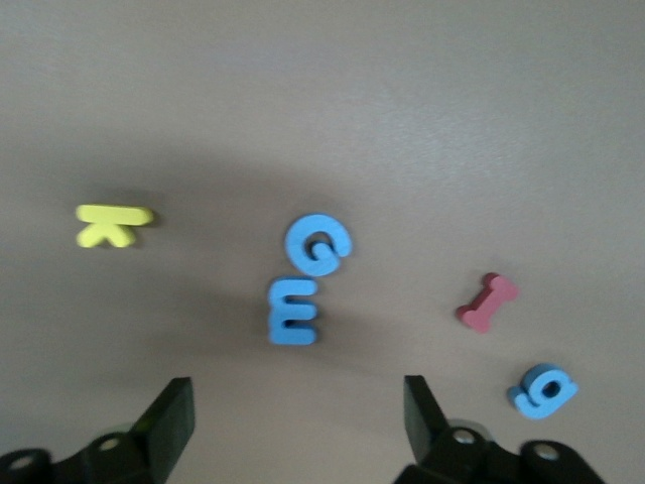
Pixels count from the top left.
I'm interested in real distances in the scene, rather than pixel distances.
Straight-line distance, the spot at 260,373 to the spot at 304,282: 61 mm.
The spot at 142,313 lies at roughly 212 mm from the camera.
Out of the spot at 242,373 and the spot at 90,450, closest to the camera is the spot at 90,450.
